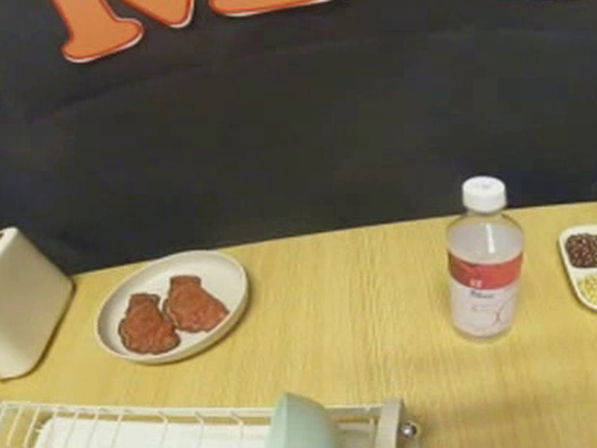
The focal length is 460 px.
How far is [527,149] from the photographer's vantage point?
0.547 m

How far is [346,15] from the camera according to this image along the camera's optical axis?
476 millimetres

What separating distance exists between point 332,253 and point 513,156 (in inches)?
10.92

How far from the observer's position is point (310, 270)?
57.3cm

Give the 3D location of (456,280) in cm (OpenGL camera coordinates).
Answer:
(14.0, -4.5, -39.2)

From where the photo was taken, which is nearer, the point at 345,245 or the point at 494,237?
the point at 494,237

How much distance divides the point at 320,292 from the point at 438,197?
0.216 metres

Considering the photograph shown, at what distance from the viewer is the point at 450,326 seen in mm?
450

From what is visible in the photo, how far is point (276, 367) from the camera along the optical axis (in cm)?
46.2

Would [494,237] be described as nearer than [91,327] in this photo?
Yes

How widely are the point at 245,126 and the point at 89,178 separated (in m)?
0.248

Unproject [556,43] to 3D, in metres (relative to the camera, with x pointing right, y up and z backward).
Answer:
(0.303, 0.243, -0.453)

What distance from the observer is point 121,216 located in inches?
26.39

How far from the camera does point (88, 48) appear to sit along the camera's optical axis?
505mm

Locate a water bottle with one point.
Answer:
(485, 259)

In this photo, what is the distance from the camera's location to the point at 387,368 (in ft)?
1.403

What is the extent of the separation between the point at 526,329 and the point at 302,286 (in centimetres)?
26.4

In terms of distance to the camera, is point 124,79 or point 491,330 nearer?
point 491,330
